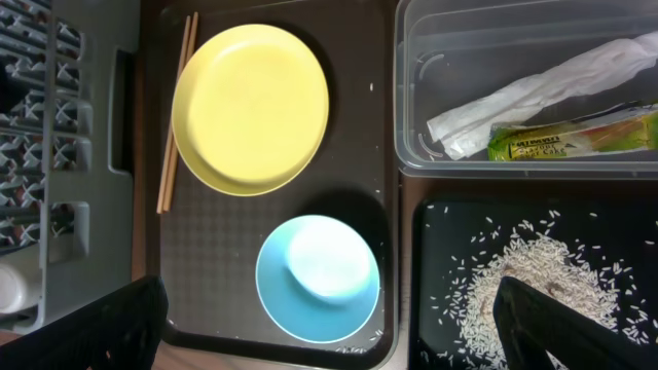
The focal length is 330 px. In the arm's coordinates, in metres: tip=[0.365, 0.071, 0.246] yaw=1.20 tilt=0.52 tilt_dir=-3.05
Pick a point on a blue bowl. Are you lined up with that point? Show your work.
Blue bowl: pixel (321, 322)
Spot straight below the gripper: (388, 227)
Offset right in the image ~ -0.064 m
Offset up in the image ~ -0.095 m
Image right, in the arm's axes = (cos(yaw), sin(yaw)) = (cos(1.20), sin(1.20)) = (0.362, 0.932)
Image up, in the arm's axes = (-sin(yaw), cos(yaw)) = (-0.932, 0.362)
Move = offset right * image right + offset up * image up = -0.064 * (0.362, 0.932) + (-0.095) * (-0.932, 0.362) = (0.065, -0.094) m
Target = tip + move = (0.365, 0.071) + (0.065, -0.094) = (0.430, -0.023) m
Length of the move = sqrt(0.065**2 + (-0.094)**2) = 0.114 m
Lined up (within 0.02 m)? 0.114 >= 0.02, so no
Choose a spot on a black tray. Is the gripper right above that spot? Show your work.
Black tray: pixel (218, 225)
Spot straight below the gripper: (388, 227)
Offset right in the image ~ -0.195 m
Offset up in the image ~ -0.005 m
Image right, in the arm's axes = (cos(yaw), sin(yaw)) = (cos(1.20), sin(1.20)) = (0.362, 0.932)
Image up, in the arm's axes = (-sin(yaw), cos(yaw)) = (-0.932, 0.362)
Move = offset right * image right + offset up * image up = -0.195 * (0.362, 0.932) + (-0.005) * (-0.932, 0.362) = (-0.066, -0.184) m
Target = tip + move = (0.365, 0.071) + (-0.066, -0.184) = (0.299, -0.113) m
Length of the move = sqrt((-0.066)**2 + (-0.184)**2) = 0.195 m
Lined up (within 0.02 m)? 0.195 >= 0.02, so no
